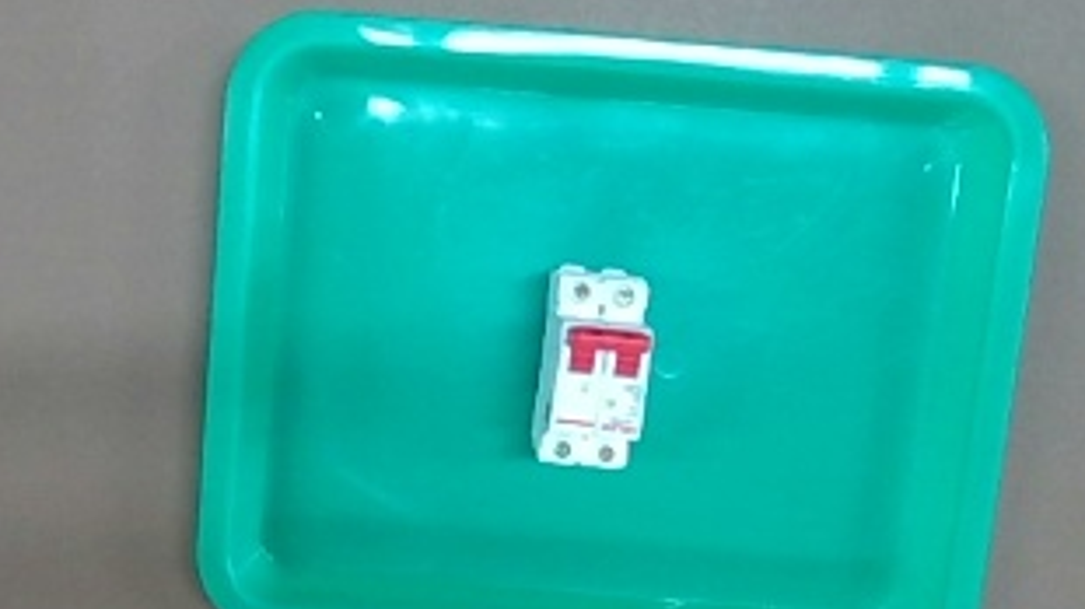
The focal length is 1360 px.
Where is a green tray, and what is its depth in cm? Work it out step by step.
Position in the image: (827, 218)
Edge pixels: (216, 319), (1014, 385)
Apparent size = sqrt((1014 - 216)^2 + (385 - 319)^2) = 801 px
Physical size: about 33.3 cm
Distance from the camera = focal length * physical size / apparent size = 1360 * 33.3 / 801 = 56.5 cm
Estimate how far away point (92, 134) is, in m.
0.58
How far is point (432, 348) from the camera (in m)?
0.59
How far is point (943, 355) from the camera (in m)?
0.57
